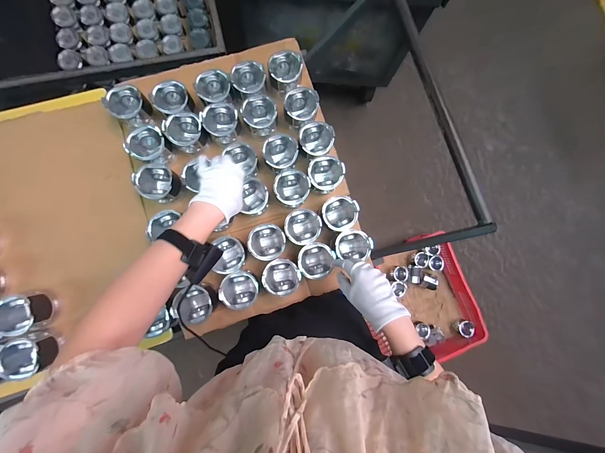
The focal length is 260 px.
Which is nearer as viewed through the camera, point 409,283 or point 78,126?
point 78,126

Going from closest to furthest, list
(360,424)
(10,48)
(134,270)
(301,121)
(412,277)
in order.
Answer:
1. (360,424)
2. (134,270)
3. (301,121)
4. (10,48)
5. (412,277)

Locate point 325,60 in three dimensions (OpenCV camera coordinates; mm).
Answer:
(104, -750, 1152)

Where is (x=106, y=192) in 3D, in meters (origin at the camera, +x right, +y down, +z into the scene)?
(-0.488, -0.085, 0.639)

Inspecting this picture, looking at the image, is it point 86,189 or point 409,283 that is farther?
point 409,283

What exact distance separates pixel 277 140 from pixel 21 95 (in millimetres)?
830

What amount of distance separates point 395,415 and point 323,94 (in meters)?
1.431

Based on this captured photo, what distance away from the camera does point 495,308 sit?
4.835 feet

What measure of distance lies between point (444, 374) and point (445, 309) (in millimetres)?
1372

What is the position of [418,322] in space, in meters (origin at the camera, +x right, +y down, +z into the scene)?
(0.617, 0.513, 1.361)

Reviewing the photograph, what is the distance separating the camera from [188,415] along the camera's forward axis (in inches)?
9.11

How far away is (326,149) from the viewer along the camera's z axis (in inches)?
23.48

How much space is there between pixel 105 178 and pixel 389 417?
768 mm

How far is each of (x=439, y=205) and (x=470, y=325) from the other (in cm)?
66.8

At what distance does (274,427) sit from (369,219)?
145.3cm

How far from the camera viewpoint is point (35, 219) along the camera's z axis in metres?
0.624

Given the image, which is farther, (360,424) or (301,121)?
(301,121)

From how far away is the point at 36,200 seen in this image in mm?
625

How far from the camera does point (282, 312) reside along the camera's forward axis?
0.636 m

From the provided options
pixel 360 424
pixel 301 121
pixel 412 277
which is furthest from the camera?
pixel 412 277

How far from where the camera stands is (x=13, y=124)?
62.6 cm

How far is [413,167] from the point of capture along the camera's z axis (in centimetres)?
156.4

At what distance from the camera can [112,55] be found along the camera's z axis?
1.093 meters
